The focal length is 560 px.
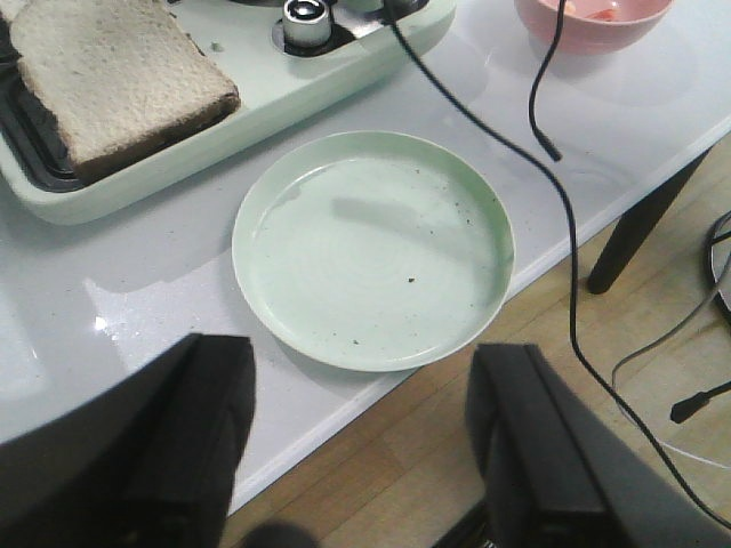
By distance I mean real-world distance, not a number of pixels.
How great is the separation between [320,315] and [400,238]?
79 mm

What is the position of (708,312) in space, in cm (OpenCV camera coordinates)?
(77.2, 14.3, 127.4)

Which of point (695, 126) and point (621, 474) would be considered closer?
point (621, 474)

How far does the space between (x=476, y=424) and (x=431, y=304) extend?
0.255m

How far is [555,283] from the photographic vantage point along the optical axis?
4.244 feet

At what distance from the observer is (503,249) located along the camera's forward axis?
1.230 ft

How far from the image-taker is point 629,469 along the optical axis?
0.252 feet

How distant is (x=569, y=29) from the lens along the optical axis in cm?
44.2

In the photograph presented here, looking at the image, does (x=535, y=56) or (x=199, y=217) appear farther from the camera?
(x=535, y=56)

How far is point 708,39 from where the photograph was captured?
516 millimetres

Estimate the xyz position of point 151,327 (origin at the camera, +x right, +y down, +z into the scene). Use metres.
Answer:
(-0.134, 0.049, 0.351)

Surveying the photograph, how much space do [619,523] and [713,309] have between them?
1428mm

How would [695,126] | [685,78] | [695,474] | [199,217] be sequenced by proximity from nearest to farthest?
[199,217] → [695,126] → [685,78] → [695,474]

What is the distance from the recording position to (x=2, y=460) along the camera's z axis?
0.070 m

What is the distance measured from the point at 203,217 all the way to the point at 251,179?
1.79 inches

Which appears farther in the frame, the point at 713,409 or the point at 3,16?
the point at 713,409

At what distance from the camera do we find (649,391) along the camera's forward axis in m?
1.178

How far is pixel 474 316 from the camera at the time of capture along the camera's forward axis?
1.157 ft

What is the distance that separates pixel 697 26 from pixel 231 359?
1.915 feet

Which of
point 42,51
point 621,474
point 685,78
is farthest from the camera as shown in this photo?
point 685,78

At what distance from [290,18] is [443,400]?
0.884 metres

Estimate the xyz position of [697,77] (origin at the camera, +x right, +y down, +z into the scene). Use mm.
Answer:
(287, -149, 489)

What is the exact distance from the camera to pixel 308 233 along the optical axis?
0.384 metres
